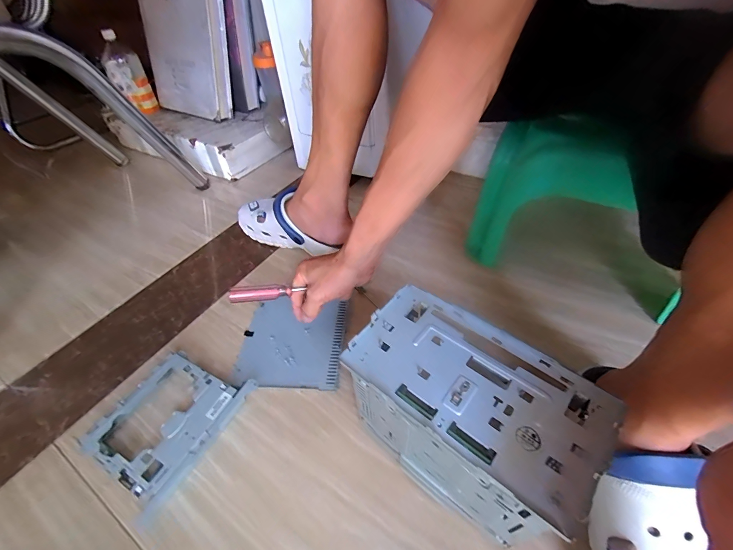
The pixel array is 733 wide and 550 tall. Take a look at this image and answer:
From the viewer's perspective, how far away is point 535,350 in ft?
0.939

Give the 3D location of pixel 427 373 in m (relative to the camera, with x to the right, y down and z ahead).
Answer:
(0.051, 0.083, 0.280)

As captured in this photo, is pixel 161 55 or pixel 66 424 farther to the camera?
pixel 161 55

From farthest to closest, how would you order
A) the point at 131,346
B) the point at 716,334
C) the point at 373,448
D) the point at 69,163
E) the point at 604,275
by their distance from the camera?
the point at 69,163, the point at 604,275, the point at 131,346, the point at 373,448, the point at 716,334

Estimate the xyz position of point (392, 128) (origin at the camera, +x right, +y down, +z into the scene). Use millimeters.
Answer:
(28, -157, 357)

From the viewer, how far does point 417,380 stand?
27.7 centimetres

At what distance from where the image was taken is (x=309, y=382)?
45.4cm

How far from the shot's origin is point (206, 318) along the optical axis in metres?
0.557

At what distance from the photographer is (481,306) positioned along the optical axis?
1.986 feet

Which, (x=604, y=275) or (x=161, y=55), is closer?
(x=604, y=275)

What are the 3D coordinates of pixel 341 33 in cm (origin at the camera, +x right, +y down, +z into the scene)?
(-3.2, -31.0, 42.8)

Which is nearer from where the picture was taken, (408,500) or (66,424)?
(408,500)

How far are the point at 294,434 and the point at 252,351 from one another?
0.144m

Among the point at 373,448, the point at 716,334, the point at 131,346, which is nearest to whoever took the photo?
the point at 716,334

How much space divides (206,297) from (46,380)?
238mm

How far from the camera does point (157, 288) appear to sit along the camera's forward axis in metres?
0.610

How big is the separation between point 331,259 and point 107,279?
49.1 cm

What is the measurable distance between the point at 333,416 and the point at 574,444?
0.277 meters

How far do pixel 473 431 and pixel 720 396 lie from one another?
6.10 inches

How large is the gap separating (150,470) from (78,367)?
0.779 feet

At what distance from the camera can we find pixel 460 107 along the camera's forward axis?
32.1 centimetres

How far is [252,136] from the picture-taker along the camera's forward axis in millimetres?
879

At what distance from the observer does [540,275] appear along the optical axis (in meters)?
0.606
